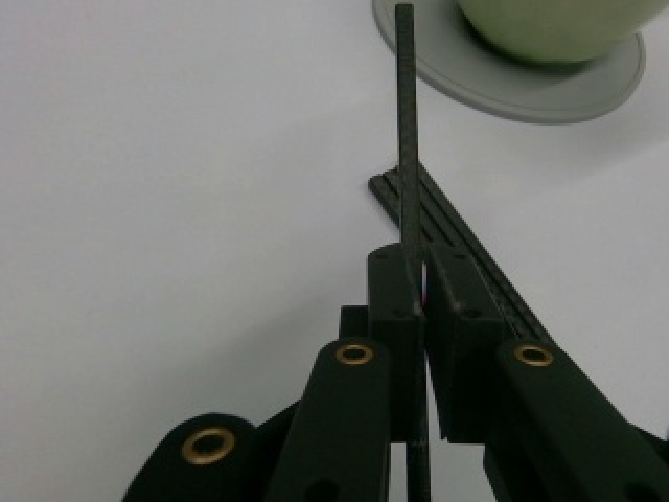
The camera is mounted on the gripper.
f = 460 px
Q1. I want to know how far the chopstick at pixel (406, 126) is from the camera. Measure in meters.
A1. ~0.117 m.

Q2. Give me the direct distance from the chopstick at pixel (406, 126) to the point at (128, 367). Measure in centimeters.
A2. ~11.7 cm.

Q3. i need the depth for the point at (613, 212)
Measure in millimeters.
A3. ~195 mm.

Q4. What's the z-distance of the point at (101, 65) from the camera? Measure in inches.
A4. ~8.5 in.

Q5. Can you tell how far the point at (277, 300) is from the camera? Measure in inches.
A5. ~6.6 in.

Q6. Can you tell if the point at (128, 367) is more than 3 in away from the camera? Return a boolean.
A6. True

